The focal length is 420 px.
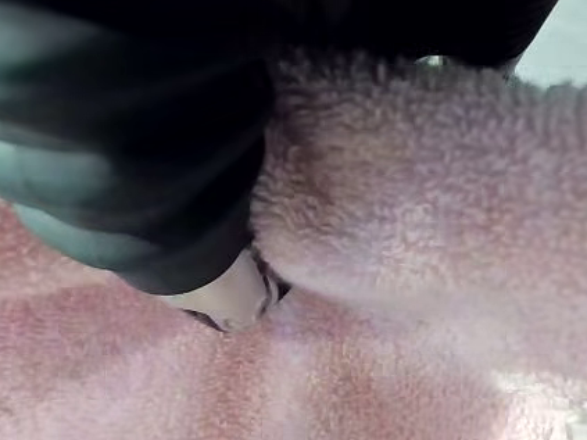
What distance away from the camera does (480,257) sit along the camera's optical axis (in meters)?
0.091

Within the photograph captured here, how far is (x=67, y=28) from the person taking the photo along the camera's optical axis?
43 millimetres

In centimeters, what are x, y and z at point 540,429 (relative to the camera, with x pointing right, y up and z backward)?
(6.9, -5.9, -10.9)

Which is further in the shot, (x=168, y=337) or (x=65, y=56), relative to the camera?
(x=168, y=337)

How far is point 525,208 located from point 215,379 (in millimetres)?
88

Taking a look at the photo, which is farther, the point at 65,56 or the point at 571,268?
the point at 571,268

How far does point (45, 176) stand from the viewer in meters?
0.057

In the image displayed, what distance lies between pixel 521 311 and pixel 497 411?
3.2 centimetres

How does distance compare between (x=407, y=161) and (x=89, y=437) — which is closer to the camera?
(x=407, y=161)

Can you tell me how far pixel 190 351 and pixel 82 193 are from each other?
67mm

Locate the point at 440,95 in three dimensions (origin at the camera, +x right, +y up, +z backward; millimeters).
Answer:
(30, 25, -84)

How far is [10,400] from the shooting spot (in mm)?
110

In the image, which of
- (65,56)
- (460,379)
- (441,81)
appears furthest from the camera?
(460,379)

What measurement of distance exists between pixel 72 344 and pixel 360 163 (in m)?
0.088

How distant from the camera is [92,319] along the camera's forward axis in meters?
0.111

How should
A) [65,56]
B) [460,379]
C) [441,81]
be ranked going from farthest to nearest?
[460,379] → [441,81] → [65,56]

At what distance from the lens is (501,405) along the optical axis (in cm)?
10.9

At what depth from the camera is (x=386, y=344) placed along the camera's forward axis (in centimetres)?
11.1

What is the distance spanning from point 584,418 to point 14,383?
0.510 feet

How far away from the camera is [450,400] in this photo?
109 mm

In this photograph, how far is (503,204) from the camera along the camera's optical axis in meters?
0.088

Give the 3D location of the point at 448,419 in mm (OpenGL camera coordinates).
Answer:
(43, -55, -109)
